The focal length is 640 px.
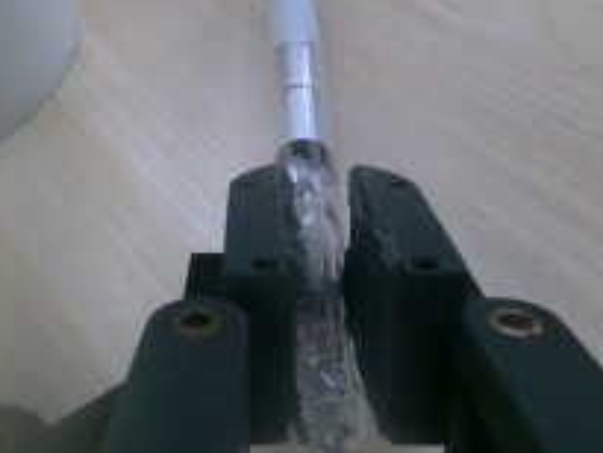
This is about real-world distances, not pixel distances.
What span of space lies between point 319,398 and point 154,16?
5.05 inches

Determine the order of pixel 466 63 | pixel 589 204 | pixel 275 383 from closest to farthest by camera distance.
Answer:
pixel 275 383 → pixel 589 204 → pixel 466 63

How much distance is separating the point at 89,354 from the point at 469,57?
114mm

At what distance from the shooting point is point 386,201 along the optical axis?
90mm

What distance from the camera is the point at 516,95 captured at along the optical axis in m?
0.154

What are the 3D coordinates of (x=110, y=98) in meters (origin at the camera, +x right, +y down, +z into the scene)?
(-0.050, -0.034, 0.163)

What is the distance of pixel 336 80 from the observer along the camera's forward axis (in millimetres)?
160

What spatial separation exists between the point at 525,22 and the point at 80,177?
11.9 cm

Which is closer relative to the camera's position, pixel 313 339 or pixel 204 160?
pixel 313 339

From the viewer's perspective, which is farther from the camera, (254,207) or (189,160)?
(189,160)

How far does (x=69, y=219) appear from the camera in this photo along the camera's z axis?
14.7 cm

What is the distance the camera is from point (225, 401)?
5.9 cm

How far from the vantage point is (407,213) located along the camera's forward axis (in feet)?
0.288

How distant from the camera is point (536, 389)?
62 millimetres

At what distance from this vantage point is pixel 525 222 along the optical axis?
13.8 centimetres

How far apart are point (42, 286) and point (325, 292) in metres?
0.075

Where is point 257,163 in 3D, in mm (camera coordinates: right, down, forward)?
(-11, -15, 150)

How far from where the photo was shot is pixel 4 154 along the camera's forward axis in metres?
0.157

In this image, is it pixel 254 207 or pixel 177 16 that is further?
pixel 177 16

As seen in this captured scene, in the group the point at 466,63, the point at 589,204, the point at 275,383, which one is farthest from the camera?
the point at 466,63

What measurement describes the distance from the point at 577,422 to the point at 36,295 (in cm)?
11.5

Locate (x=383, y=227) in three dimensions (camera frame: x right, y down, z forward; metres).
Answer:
(0.011, 0.000, 0.086)
